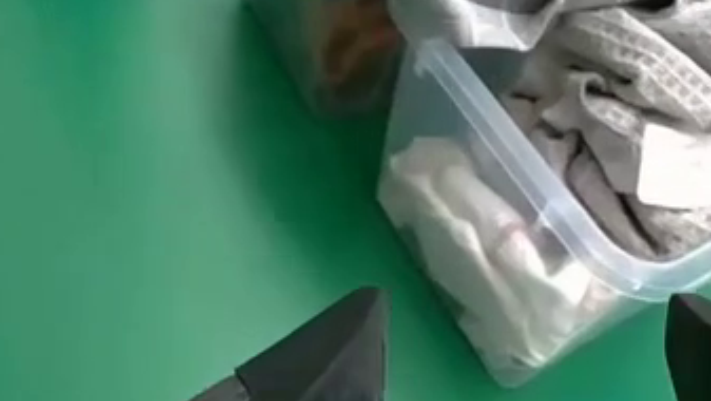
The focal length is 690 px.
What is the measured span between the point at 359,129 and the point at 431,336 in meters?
0.13

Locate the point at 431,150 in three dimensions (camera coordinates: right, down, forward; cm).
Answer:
(3.1, -2.0, 27.2)

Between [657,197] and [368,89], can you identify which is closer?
[657,197]

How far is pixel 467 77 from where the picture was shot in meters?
0.21

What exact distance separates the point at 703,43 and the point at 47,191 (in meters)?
0.29

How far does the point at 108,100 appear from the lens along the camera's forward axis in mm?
378

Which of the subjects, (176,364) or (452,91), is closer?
(452,91)

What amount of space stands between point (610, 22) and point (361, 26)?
0.371 ft

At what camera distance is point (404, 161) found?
0.29m

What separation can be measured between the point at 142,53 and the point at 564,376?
28.5cm

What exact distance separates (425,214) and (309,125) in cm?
13.3

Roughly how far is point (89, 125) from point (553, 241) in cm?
25.0

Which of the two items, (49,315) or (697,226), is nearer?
(697,226)

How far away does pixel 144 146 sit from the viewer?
1.195 feet

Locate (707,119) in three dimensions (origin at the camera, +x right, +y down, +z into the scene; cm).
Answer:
(12.1, -2.8, 22.1)

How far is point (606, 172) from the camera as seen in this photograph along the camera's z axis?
0.782ft

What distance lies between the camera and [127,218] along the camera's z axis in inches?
13.26

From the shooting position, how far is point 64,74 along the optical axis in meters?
0.38

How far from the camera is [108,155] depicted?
0.36 m

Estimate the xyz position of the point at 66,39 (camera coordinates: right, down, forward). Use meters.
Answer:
(-0.154, -0.088, 0.399)

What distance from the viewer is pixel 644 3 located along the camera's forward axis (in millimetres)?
248
